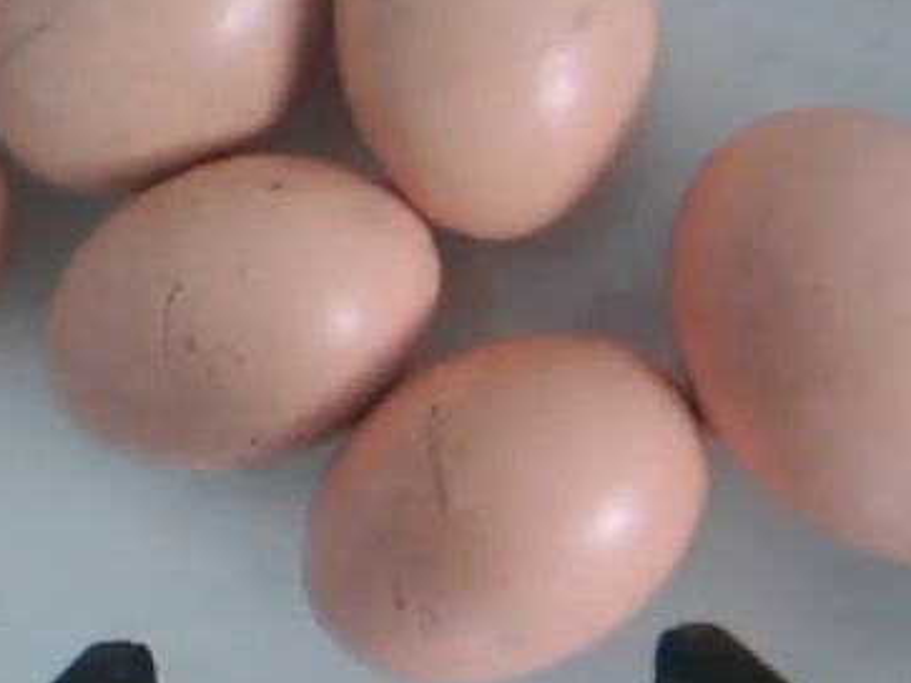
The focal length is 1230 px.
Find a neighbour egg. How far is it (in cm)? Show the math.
Position in the image: (505, 510)
Opposite edges: (313, 606), (690, 417)
Size in pixels = sqrt((690 - 313)^2 + (606 - 417)^2) = 422 px
True size ≈ 5.5 cm
Depth = focal length * true size / size in pixels = 1230 * 5.5 / 422 = 16.0 cm
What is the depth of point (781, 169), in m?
0.15
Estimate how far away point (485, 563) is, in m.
0.15
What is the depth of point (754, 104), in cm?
18.7
